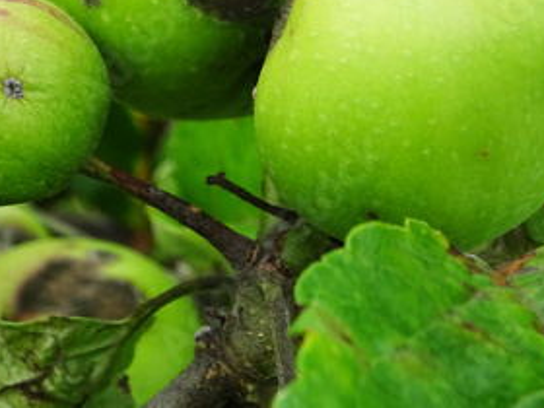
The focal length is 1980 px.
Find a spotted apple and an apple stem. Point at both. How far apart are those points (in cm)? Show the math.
Spotted apple: pixel (434, 59), depth ≈ 25.9 cm
Apple stem: pixel (175, 210), depth ≈ 29.9 cm
Gap across the image ≈ 4.2 cm
Depth gap = 29.9 − 25.9 = 4.0 cm
Distance = √(gap across the image² + depth gap²) = √(4.2² + 4.0²) = 5.8 cm
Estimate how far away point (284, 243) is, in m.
0.29
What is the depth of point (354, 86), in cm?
26.2
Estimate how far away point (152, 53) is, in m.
0.30
